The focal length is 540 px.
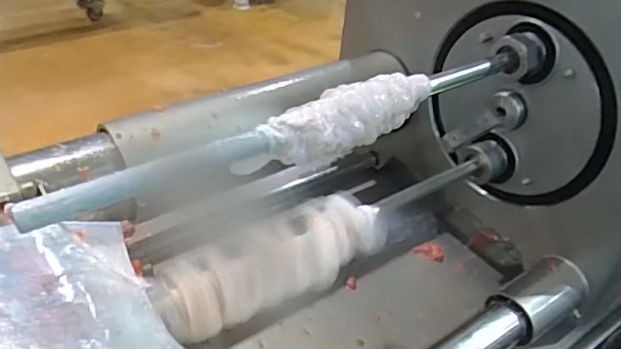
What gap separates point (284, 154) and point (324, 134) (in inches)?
1.50

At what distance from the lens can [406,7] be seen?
76.2cm

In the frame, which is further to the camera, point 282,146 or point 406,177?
point 406,177

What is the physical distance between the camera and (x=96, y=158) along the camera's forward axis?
584 millimetres

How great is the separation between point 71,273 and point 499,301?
471 millimetres

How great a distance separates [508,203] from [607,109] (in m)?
0.194

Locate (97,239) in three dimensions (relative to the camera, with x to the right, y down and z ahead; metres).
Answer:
(-0.169, 0.051, 0.429)

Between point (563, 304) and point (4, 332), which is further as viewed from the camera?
point (563, 304)

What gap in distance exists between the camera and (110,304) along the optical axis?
37.9 cm

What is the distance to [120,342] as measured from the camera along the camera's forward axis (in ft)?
1.147

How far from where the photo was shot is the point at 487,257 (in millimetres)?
835

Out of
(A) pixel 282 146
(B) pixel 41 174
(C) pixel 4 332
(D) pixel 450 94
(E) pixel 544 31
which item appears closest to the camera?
(C) pixel 4 332

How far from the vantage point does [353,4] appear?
843 mm

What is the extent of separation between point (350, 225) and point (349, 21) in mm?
417

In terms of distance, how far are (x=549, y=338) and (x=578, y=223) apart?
0.483 feet

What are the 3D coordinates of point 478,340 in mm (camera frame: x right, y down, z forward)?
(182, 180, 586)

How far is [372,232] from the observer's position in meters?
0.591

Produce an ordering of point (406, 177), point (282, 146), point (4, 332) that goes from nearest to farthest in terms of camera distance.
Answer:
1. point (4, 332)
2. point (282, 146)
3. point (406, 177)

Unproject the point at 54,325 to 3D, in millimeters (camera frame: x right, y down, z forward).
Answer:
(-162, 95, 342)

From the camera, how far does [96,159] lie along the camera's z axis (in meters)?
0.584

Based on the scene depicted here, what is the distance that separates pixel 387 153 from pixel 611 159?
0.366m

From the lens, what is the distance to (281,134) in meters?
0.445

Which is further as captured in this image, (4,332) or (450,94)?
(450,94)
